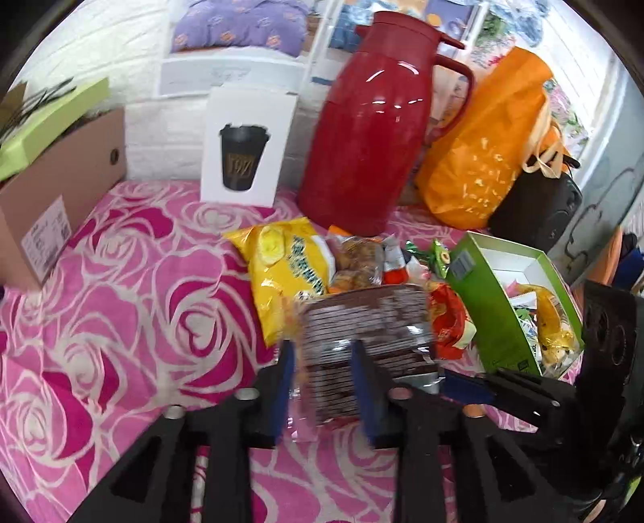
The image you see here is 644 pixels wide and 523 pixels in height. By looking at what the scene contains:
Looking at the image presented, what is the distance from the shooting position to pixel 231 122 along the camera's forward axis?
0.211m

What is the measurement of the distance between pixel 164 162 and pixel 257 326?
32.5cm

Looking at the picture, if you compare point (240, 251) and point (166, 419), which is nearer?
point (166, 419)

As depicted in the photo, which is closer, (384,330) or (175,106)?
(384,330)

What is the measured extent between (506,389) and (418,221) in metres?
0.313

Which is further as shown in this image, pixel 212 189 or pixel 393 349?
pixel 212 189

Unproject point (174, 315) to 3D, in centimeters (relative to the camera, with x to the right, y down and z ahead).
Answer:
(-11.7, 2.6, 17.0)

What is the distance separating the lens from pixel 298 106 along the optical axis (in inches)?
11.18

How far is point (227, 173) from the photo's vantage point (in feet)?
0.832

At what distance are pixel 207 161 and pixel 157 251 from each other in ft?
0.389

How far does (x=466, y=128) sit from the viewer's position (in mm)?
229

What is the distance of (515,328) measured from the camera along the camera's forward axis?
19.5cm

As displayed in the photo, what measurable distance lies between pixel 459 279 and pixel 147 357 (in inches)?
13.24

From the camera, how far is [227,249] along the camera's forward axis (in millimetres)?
216

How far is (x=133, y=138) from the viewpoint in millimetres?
250

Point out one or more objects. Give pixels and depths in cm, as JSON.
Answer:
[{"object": "yellow chips bag", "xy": [282, 274], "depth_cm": 18.9}, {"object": "brown printed label", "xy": [361, 321], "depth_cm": 14.0}, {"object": "pink rose cloth", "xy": [133, 305], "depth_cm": 16.2}, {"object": "red thermos jug", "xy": [370, 133], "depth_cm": 23.0}, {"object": "open green box", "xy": [483, 305], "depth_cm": 24.2}, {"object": "orange bag", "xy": [483, 152], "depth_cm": 27.7}]

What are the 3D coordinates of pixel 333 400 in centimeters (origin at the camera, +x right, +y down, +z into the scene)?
(0.6, 6.8, 13.1)

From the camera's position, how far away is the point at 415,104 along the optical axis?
0.687 ft
